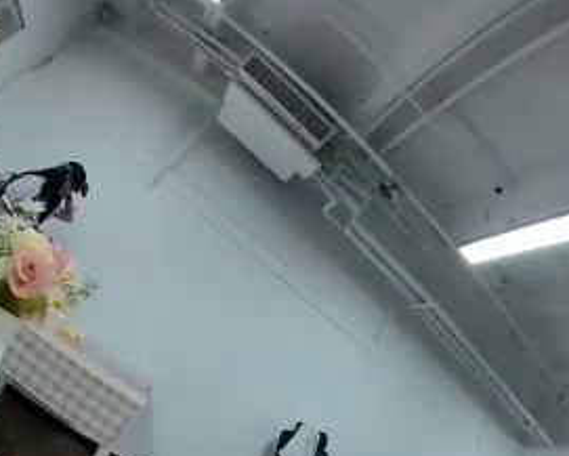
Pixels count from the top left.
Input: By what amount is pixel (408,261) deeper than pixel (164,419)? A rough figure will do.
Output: 1.0 meters.
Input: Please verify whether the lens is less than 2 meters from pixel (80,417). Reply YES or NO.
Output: YES.
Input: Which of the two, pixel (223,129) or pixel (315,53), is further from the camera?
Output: Pixel (223,129).
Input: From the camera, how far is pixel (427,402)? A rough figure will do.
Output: 3.0 meters.
